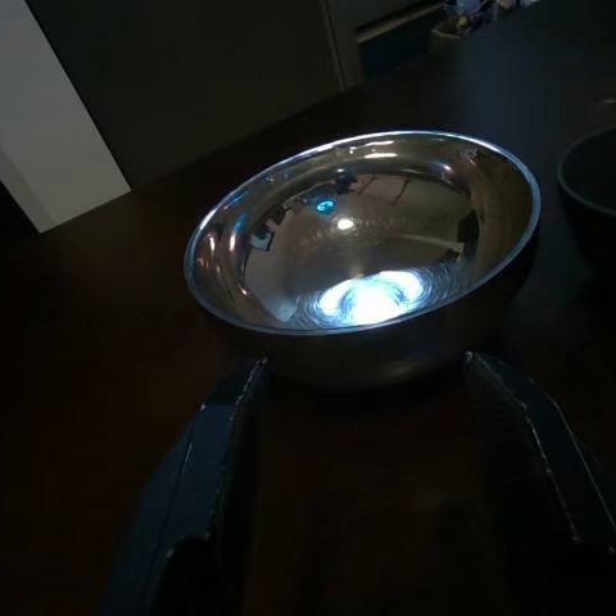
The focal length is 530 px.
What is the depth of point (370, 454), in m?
0.220
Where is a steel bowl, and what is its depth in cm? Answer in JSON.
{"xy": [366, 257], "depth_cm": 29.6}
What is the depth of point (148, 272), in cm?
38.9
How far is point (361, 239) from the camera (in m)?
0.299
